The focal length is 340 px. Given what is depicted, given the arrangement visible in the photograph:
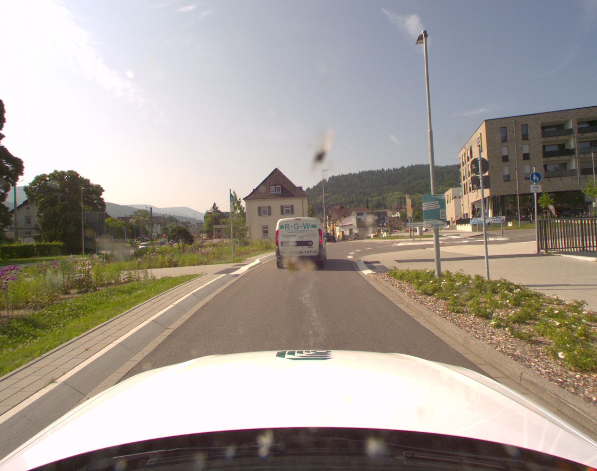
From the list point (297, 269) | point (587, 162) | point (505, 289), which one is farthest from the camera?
point (587, 162)

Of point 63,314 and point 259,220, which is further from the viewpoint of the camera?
point 259,220

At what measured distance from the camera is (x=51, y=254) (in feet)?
148

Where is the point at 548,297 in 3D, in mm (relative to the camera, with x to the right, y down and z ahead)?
(4774, 1160, 6499)

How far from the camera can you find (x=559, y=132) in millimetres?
50375

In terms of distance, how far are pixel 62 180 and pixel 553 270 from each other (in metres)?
91.7

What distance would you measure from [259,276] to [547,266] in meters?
8.47

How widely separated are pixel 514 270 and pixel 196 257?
40.6 ft

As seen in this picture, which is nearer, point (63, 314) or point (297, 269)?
point (63, 314)

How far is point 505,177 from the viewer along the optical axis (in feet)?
173

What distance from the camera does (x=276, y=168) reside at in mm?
66249

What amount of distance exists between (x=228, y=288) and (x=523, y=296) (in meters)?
6.33

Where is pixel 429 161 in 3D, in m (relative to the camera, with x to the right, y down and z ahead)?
(3.35, -1.89, 8.57)

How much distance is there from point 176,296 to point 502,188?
58039 millimetres

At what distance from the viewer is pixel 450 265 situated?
11335 millimetres

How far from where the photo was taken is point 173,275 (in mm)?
11341

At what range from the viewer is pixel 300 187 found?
218ft

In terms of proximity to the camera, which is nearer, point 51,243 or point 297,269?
point 297,269

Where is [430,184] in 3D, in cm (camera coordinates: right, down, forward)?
(335, -129, 854)

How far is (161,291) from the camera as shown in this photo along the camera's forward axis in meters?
7.52

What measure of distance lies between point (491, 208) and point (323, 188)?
40768 mm

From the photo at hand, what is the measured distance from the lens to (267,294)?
7555 millimetres

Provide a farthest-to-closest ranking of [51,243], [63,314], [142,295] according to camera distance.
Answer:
1. [51,243]
2. [142,295]
3. [63,314]
